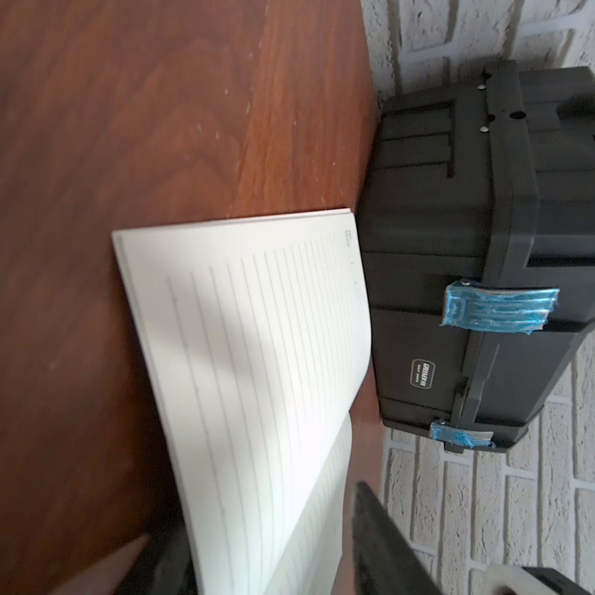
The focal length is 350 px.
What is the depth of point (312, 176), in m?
0.17
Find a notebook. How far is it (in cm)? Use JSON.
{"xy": [245, 293], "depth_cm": 11.2}
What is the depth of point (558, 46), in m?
0.30
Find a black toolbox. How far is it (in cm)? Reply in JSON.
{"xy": [512, 177], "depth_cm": 22.4}
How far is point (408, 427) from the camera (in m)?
0.49
